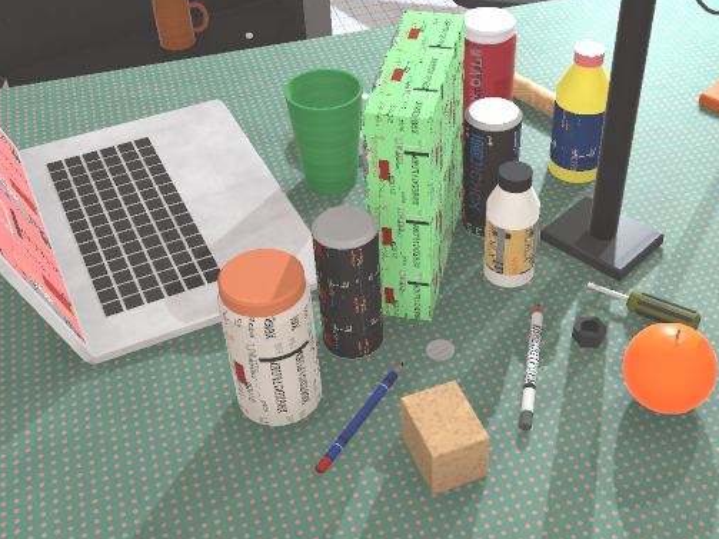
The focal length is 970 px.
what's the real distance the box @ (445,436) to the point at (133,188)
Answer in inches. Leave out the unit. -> 18.8
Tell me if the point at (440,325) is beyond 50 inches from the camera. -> No.
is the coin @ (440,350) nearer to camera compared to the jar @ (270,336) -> No.
